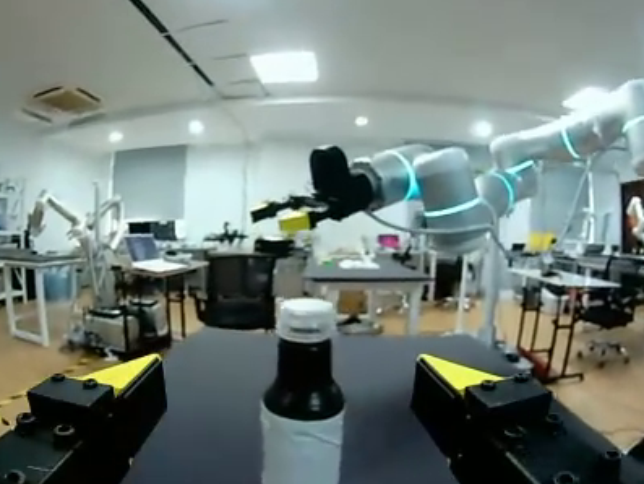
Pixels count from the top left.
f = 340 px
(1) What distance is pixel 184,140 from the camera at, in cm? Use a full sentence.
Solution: The z-distance from the camera to pixel 184,140 is 365.5 centimetres.
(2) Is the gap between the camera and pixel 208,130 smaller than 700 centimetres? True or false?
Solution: True
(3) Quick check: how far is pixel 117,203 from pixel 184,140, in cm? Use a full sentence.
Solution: The 3D distance between pixel 117,203 and pixel 184,140 comes to 150.9 centimetres.
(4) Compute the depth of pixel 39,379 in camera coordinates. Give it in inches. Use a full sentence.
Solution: Looking through the camera, pixel 39,379 is about 57.5 inches away.
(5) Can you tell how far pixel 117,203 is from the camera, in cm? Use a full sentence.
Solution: Relative to the camera, pixel 117,203 sits at a depth of 243.1 centimetres.
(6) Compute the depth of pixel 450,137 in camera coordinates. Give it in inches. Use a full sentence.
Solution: The camera is separated from pixel 450,137 by 148.0 inches.
